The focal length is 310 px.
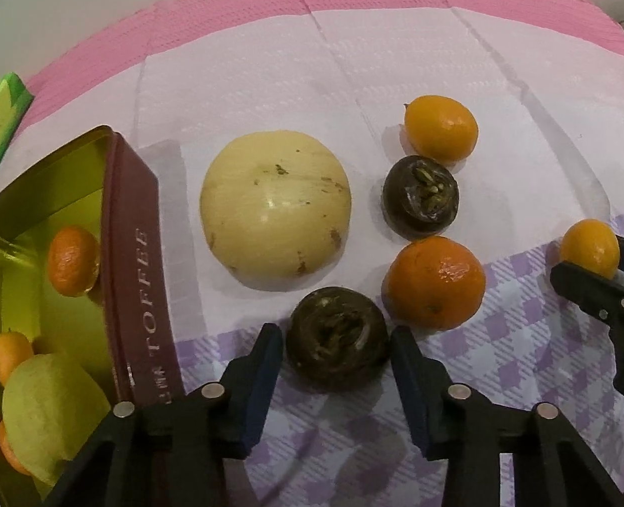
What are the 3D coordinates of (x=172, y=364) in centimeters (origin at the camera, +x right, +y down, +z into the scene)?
(-6.7, 5.2, 12.9)

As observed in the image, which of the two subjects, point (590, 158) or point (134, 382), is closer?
point (134, 382)

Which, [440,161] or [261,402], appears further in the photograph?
[440,161]

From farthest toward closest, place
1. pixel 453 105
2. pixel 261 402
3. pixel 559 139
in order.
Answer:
1. pixel 559 139
2. pixel 453 105
3. pixel 261 402

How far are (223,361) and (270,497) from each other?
72mm

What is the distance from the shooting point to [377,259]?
14.4 centimetres

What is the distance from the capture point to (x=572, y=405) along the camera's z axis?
0.361 feet

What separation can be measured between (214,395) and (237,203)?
64 millimetres

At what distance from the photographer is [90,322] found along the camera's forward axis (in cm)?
14.3

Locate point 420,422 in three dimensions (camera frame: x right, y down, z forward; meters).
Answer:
(0.028, 0.045, 0.069)

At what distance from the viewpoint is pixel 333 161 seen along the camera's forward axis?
12.2 centimetres

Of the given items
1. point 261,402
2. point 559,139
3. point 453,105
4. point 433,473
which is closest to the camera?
point 261,402

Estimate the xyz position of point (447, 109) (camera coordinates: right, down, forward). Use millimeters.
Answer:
(67, -73, 133)

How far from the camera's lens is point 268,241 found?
0.108 m

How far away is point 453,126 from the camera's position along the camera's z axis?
13.2cm

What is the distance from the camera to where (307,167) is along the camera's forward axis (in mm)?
111

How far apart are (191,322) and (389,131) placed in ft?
0.491

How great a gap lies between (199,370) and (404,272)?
103mm

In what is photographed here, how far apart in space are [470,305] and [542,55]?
0.287 m

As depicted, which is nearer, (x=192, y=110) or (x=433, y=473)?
(x=433, y=473)

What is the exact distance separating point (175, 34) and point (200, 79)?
98 mm

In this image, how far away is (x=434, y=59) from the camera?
0.187 metres

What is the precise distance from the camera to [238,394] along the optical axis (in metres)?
0.078
